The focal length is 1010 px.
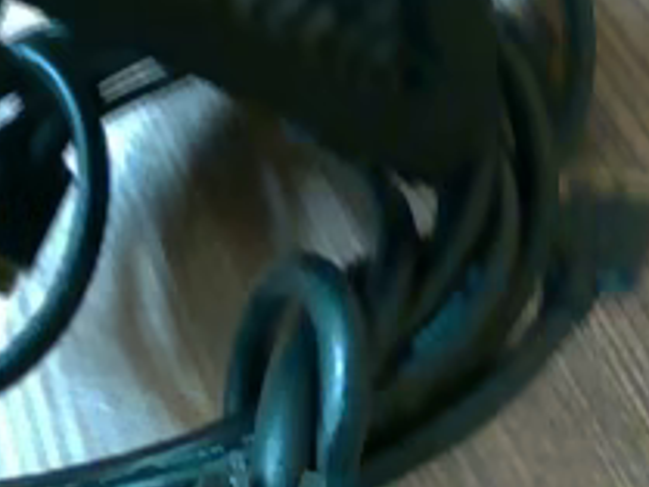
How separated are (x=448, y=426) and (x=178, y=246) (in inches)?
2.96

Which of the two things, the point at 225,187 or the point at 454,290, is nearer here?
the point at 454,290

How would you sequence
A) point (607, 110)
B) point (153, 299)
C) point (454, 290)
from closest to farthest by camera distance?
1. point (454, 290)
2. point (607, 110)
3. point (153, 299)

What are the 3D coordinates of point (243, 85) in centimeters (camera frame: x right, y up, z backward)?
(-0.9, 1.9, -11.6)

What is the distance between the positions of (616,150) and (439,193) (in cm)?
4.2

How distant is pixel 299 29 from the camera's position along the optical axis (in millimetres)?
116

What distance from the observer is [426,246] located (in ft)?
0.541

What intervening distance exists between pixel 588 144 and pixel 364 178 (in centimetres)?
4.3

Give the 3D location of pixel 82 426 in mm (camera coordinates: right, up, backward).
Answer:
(-50, -38, -211)

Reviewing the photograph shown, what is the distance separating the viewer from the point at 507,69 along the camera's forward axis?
0.168m

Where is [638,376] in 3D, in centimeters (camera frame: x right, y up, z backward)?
(5.4, -2.3, -17.9)

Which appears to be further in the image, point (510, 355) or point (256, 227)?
point (256, 227)

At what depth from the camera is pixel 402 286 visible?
0.529 ft

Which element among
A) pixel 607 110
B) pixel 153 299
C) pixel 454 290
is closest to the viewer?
pixel 454 290

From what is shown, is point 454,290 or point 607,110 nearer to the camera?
point 454,290

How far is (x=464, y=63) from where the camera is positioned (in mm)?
133

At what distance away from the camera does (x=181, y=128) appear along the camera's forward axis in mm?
218

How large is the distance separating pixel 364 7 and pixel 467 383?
70 millimetres

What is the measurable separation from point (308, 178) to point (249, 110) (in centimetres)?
2.1

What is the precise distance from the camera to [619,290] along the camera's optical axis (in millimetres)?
182

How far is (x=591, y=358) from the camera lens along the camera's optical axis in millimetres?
182

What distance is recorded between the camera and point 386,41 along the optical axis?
0.415 ft

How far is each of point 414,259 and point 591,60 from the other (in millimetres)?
57
